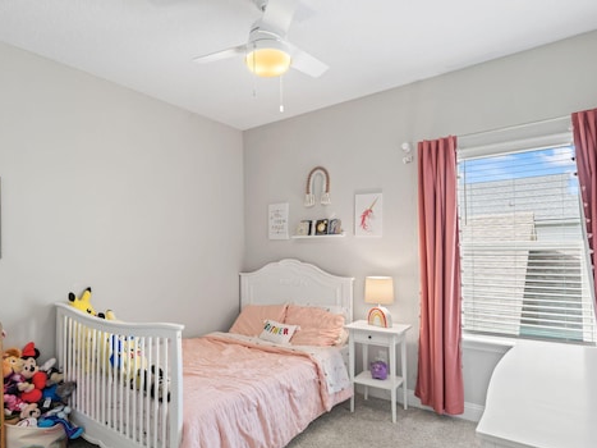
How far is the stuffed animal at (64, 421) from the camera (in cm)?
235.7
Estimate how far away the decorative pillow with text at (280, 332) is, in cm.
330.3
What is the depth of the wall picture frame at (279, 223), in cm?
390.9
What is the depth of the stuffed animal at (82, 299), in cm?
273.0
